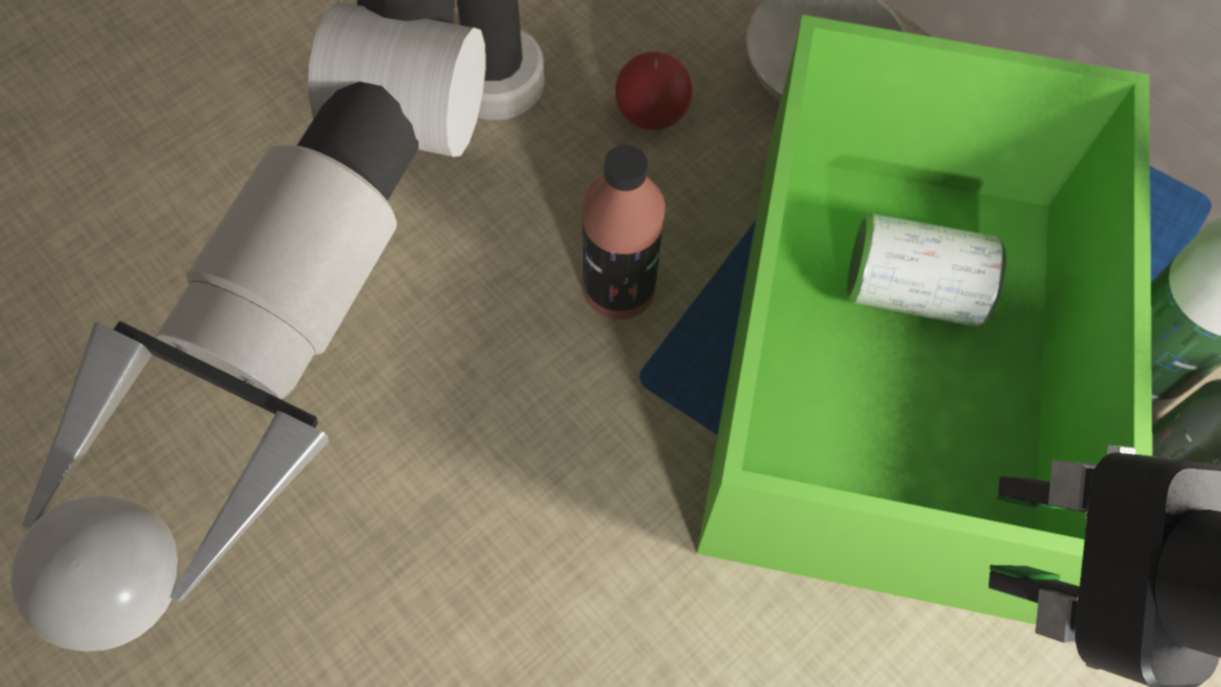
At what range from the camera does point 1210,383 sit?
2.511 ft

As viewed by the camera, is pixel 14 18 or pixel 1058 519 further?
pixel 14 18

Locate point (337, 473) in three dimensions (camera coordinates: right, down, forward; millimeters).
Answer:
(-211, 101, 842)

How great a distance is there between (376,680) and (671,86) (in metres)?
0.536

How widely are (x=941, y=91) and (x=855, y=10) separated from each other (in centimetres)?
20.1

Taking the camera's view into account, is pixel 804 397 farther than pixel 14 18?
No

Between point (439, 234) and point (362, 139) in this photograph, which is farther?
point (439, 234)

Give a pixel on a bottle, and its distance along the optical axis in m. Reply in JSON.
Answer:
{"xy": [622, 236], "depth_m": 0.788}

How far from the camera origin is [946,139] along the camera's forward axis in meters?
0.906

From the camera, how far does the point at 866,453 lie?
0.854 m

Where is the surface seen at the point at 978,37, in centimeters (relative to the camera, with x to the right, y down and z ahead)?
(50.3, -41.9, 149.0)

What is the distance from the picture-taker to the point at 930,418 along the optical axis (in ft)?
2.847

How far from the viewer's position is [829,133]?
0.930m

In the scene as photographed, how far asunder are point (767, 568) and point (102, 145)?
684 millimetres

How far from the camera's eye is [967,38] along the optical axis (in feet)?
4.943

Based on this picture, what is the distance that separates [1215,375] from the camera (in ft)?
2.929

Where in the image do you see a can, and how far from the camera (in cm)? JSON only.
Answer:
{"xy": [926, 270], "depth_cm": 84.7}

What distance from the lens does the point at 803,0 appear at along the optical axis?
1019 mm

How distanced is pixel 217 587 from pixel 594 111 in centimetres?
51.6
